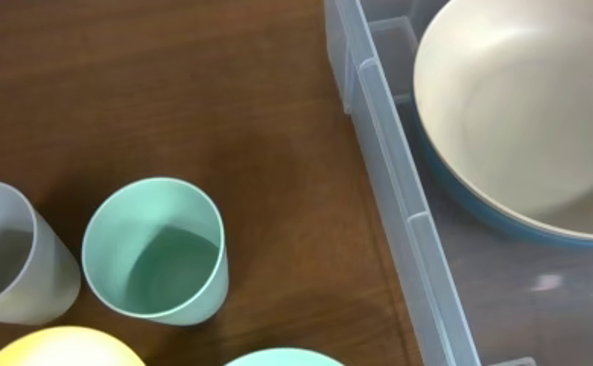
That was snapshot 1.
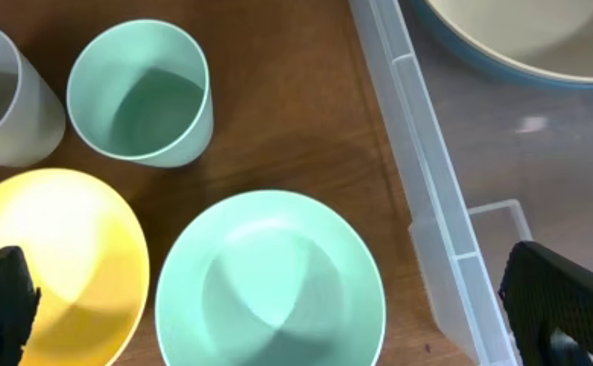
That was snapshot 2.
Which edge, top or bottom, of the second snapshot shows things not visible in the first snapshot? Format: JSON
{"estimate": "bottom"}
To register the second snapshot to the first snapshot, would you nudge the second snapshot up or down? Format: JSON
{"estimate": "down"}
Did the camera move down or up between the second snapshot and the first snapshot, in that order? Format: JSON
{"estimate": "up"}
